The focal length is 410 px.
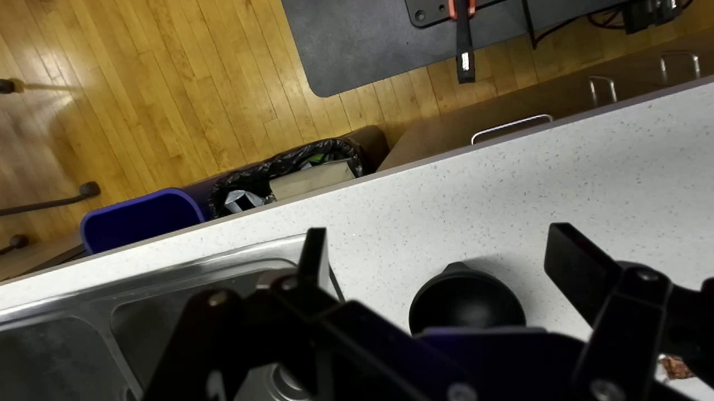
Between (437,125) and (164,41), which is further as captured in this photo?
(164,41)

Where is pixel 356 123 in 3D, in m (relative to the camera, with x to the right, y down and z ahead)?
(-0.012, -0.247, 1.294)

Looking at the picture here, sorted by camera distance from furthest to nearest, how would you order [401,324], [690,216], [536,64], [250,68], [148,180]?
1. [148,180]
2. [250,68]
3. [536,64]
4. [401,324]
5. [690,216]

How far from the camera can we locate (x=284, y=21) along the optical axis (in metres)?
1.25

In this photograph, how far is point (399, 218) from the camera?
18.81 inches

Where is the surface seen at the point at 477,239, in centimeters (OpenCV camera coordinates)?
(13.3, 4.3, 46.4)

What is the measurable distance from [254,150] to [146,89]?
44.1 cm

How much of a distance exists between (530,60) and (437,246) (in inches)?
35.16

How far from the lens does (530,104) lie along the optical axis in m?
0.84

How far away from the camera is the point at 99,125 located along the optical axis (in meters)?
1.52

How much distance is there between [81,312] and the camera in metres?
0.66

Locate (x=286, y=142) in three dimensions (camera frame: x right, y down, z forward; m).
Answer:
(-0.243, -0.195, 1.365)

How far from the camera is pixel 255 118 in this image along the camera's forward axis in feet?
4.48

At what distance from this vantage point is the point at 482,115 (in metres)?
0.93

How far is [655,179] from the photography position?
0.41 metres

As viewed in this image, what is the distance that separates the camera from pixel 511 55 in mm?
1151

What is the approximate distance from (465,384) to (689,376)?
21.40 inches

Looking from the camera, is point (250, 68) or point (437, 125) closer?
point (437, 125)

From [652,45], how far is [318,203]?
106.1 cm

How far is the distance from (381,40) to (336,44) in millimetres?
57

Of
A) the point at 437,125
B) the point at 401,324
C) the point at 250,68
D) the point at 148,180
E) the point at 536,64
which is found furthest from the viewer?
the point at 148,180

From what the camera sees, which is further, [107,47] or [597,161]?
[107,47]

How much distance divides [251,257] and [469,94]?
2.941 ft
